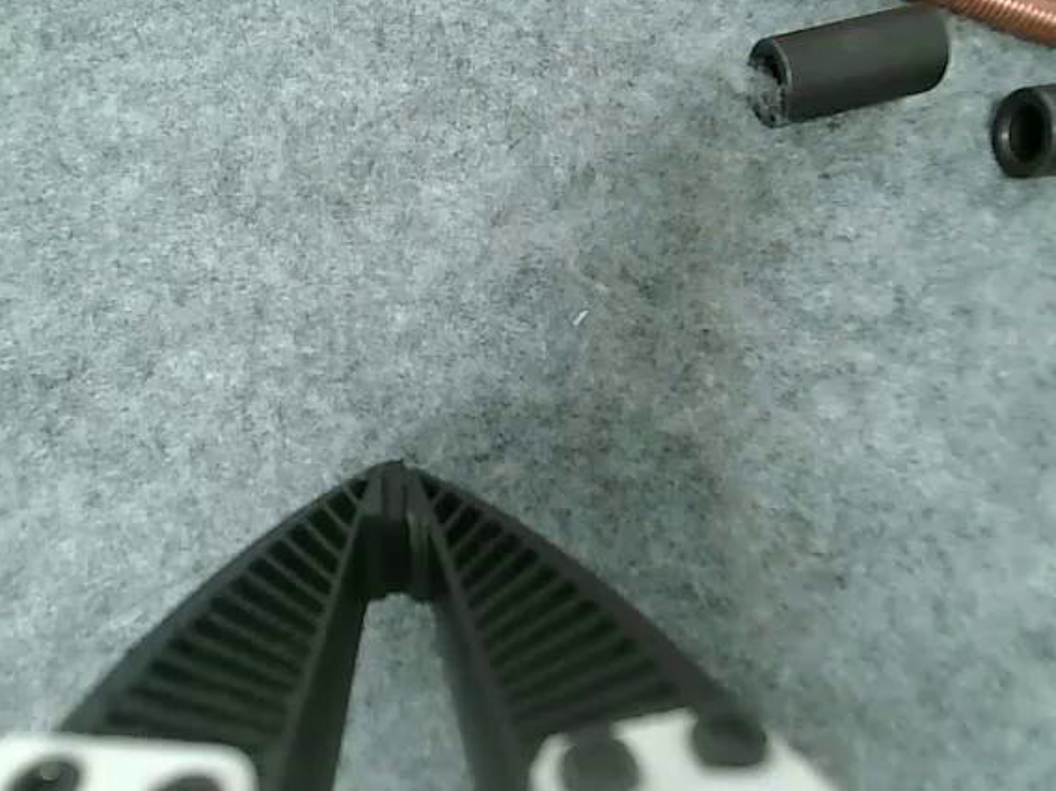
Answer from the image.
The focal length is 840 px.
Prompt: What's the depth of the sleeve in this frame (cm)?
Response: 16.5 cm

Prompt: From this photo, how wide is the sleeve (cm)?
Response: 1.7 cm

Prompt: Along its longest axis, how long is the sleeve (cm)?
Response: 3.4 cm

